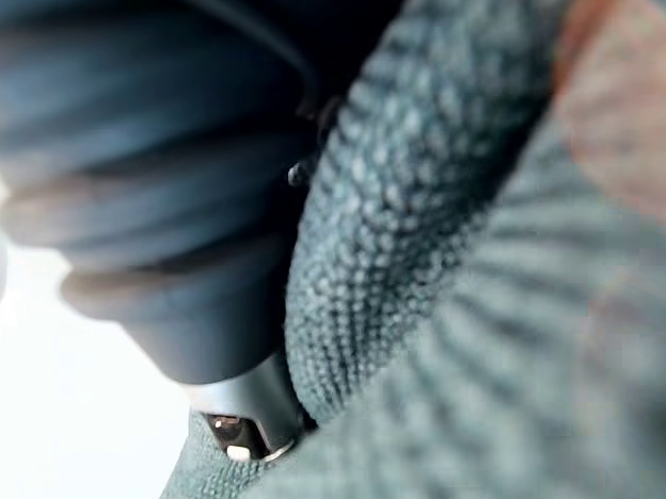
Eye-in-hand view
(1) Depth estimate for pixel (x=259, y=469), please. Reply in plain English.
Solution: The camera sees pixel (x=259, y=469) at a depth of 8.6 cm.
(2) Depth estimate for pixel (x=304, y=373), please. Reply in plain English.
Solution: The camera sees pixel (x=304, y=373) at a depth of 6.9 cm.
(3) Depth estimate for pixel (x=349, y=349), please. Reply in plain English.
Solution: The camera sees pixel (x=349, y=349) at a depth of 6.3 cm.
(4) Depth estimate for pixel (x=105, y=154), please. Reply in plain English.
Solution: The camera sees pixel (x=105, y=154) at a depth of 4.9 cm.
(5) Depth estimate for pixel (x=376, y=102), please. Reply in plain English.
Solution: The camera sees pixel (x=376, y=102) at a depth of 4.7 cm.
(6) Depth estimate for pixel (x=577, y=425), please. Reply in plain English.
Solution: The camera sees pixel (x=577, y=425) at a depth of 2.8 cm.
